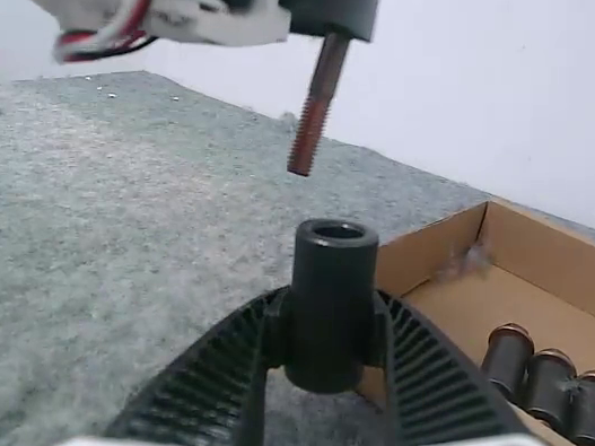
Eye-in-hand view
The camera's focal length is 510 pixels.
### The black sleeve located at (330,300) width? Use mm. Leave out the unit.
19

### How long is the black sleeve located at (330,300) at its longest point? Use mm. Leave out the unit.
39

### Please report the distance between the lens and the black sleeve located at (330,300). Use mm. Leave out the unit.
109

### Estimate the distance from the camera to the bolt shank located at (317,108). Use mm. Leave out the unit.
164

### dist the bolt shank located at (317,108) to the black sleeve located at (330,300)? Use mm. Leave out the unit.
75

